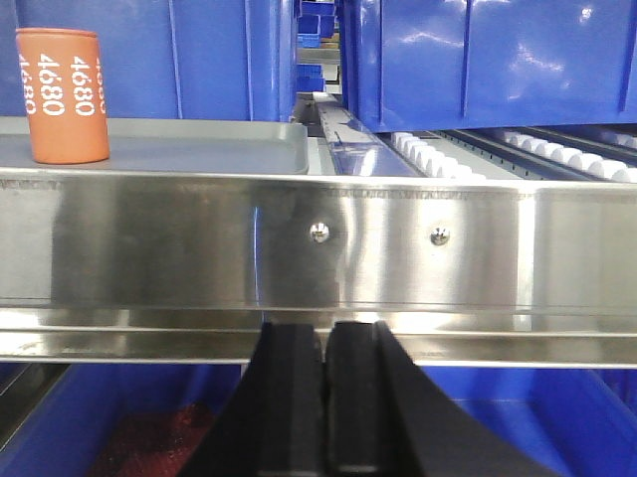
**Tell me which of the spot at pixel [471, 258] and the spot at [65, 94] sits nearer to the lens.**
The spot at pixel [471, 258]

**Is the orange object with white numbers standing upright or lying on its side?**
Standing upright

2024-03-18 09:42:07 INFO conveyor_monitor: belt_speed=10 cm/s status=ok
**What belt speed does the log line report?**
10 cm/s

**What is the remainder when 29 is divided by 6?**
5

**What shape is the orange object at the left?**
It is roughly a cylinder that tapers slightly towards the bottom.

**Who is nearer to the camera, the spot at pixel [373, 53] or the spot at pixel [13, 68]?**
The spot at pixel [13, 68]

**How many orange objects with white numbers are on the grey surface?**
One

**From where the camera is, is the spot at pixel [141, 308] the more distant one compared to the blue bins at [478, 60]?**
No

